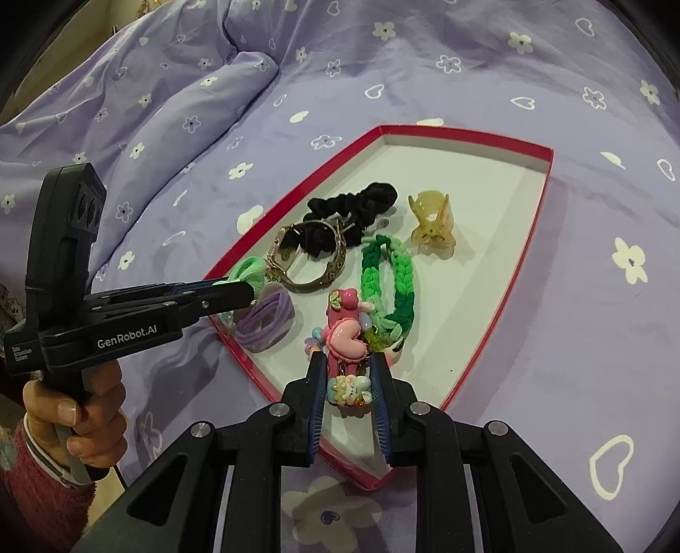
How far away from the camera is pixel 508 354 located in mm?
119

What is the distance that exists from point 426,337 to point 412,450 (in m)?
0.08

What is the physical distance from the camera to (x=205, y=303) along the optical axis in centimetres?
14.1

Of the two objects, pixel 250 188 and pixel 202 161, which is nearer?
pixel 250 188

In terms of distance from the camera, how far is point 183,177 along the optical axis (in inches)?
17.40

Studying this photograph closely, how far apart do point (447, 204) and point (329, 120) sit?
0.31 m

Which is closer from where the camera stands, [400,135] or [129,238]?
[400,135]

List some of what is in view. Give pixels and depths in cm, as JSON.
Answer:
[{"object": "pink heart hair clip", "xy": [347, 336], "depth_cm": 12.6}]

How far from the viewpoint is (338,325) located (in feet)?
0.42

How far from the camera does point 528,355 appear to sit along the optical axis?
11.4 cm

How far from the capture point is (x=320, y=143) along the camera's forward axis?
317mm

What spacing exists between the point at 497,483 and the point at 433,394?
0.08 meters

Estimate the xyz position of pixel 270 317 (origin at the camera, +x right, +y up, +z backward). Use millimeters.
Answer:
(-51, -18, -173)

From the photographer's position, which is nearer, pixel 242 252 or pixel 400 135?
pixel 242 252

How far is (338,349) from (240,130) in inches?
22.16

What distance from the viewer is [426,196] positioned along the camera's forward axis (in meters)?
0.15

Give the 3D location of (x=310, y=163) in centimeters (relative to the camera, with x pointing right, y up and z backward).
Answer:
(-4.3, 15.9, -29.5)

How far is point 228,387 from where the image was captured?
0.480 feet
